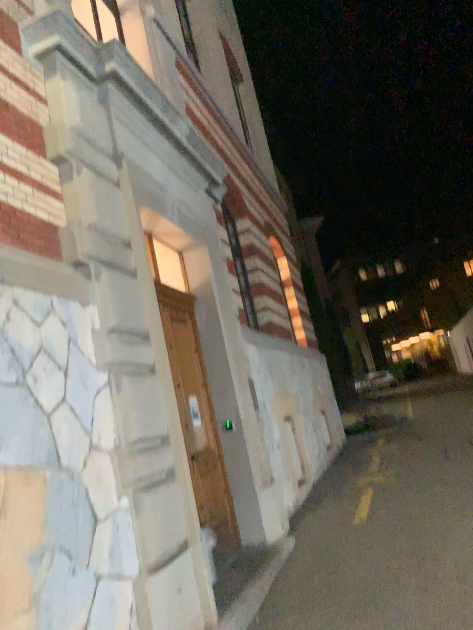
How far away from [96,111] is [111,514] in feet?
9.98

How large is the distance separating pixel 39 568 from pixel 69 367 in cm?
109

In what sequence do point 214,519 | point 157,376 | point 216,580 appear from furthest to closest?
point 214,519 → point 216,580 → point 157,376

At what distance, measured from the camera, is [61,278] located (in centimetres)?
329

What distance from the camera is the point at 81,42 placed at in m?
4.09

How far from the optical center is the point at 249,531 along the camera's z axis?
4906mm

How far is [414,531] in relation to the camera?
486 cm

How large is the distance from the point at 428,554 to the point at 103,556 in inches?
111

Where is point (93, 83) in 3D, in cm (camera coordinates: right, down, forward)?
(-115, -182, 425)

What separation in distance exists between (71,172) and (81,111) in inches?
24.2

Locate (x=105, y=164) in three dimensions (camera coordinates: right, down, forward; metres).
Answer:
(-1.02, -1.13, 4.15)

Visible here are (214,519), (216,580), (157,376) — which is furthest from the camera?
(214,519)

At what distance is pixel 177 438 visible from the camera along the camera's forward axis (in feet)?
13.1

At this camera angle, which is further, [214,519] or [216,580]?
[214,519]

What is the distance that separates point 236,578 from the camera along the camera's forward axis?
4.27 meters

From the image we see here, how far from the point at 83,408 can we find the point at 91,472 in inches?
14.7

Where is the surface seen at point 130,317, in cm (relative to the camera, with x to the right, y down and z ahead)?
(-78, 7, 390)

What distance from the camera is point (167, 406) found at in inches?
156

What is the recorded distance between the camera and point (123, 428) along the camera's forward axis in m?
3.45

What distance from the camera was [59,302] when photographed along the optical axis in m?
3.19

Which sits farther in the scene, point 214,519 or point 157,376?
point 214,519

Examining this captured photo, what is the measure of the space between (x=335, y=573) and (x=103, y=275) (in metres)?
3.06
